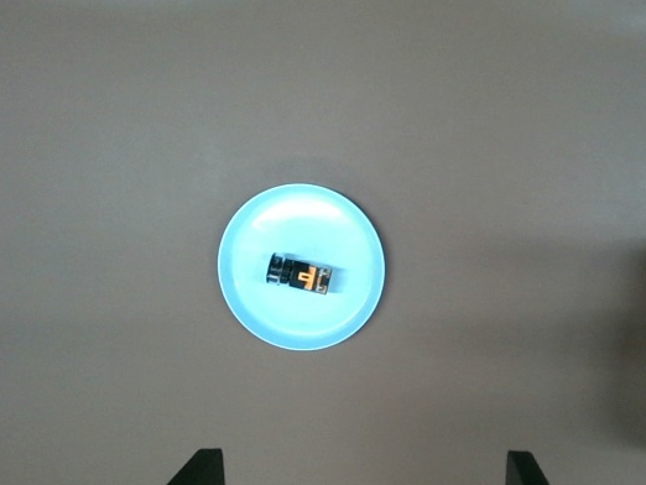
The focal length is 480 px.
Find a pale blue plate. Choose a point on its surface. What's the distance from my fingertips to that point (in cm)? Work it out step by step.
Where the fingertips would meet: pixel (364, 477), depth ≈ 16.4 cm
Pale blue plate: pixel (301, 222), depth ≈ 53.4 cm
Ahead = object depth - fingertip depth = 53.4 - 16.4 = 37.0 cm
Right of the fingertips ≈ -9.4 cm
Down from the fingertips ≈ -14.5 cm
Distance = √(ahead² + right² + down²) = √(37.0² + (-9.4)² + (-14.5)²) = 40.8 cm
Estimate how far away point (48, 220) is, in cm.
54.9
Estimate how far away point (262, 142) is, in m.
0.529
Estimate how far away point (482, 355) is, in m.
0.561
